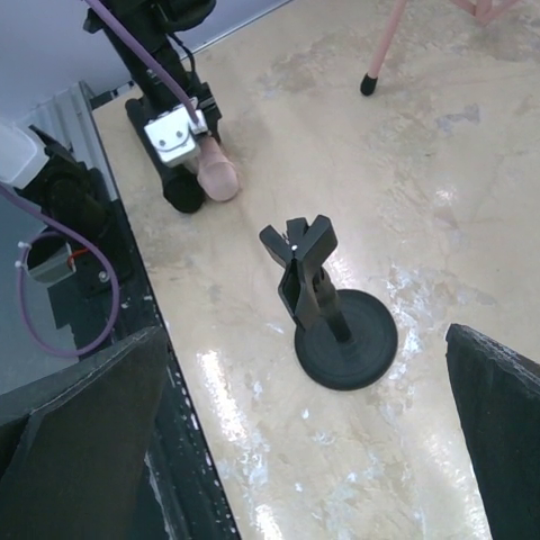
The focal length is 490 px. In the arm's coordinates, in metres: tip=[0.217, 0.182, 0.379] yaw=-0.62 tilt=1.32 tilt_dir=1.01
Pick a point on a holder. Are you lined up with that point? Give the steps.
Holder: at (343, 350)
Going straight down, the gripper lands at: (387, 486)
Error right in the picture ≈ -0.036 m
Error up in the picture ≈ 0.133 m
Picture right, in the arm's axes = (cos(yaw), sin(yaw)) = (cos(-0.62), sin(-0.62)) = (0.814, -0.581)
Picture up, in the arm's axes = (-sin(yaw), cos(yaw)) = (0.581, 0.814)
Move = error right * picture right + error up * picture up = -0.036 * (0.814, -0.581) + 0.133 * (0.581, 0.814) = (0.048, 0.129) m
Target = tip + move = (0.217, 0.182) + (0.048, 0.129) = (0.265, 0.311) m
Length of the move = sqrt(0.048^2 + 0.129^2) = 0.138 m
Lined up (within 0.02 m)? 0.138 >= 0.02, so no
